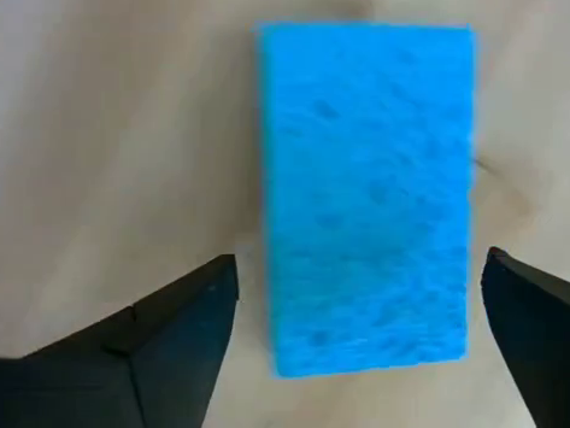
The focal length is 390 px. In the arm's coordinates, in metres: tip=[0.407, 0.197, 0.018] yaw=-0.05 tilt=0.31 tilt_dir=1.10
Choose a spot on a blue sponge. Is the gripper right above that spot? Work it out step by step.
Blue sponge: at (366, 193)
Spot straight below the gripper: (367, 275)
Error right in the image: about -0.001 m
Error up in the image: about 0.023 m
Image right, in the arm's axes = (cos(yaw), sin(yaw)) = (cos(-0.05), sin(-0.05)) = (0.999, -0.050)
Image up, in the arm's axes = (-sin(yaw), cos(yaw)) = (0.050, 0.999)
Move = error right * image right + error up * image up = -0.001 * (0.999, -0.050) + 0.023 * (0.050, 0.999) = (0.000, 0.023) m
Goal = tip + move = (0.407, 0.197) + (0.000, 0.023) = (0.407, 0.220) m
Distance to move = sqrt(0.000^2 + 0.023^2) = 0.023 m
Lined up (within 0.02 m)? 0.023 >= 0.02, so no
